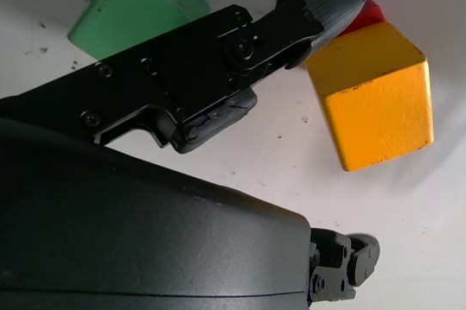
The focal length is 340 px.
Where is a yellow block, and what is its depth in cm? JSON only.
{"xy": [370, 73], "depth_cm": 13.8}
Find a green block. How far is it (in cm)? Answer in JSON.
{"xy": [145, 2], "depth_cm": 15.7}
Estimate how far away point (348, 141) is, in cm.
15.2
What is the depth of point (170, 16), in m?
0.16
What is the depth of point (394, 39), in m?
0.15
